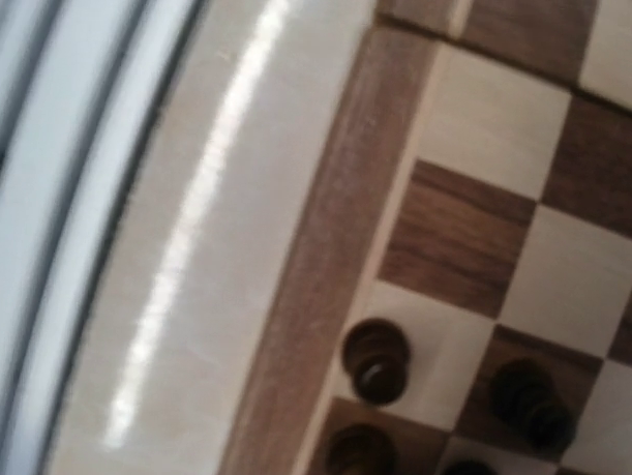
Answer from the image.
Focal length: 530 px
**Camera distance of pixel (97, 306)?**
0.154 m.

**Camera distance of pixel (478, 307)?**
0.121 m.

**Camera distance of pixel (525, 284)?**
0.120 m.

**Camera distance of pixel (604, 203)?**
0.117 m.

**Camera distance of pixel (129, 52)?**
0.148 m.

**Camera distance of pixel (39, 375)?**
0.156 m.

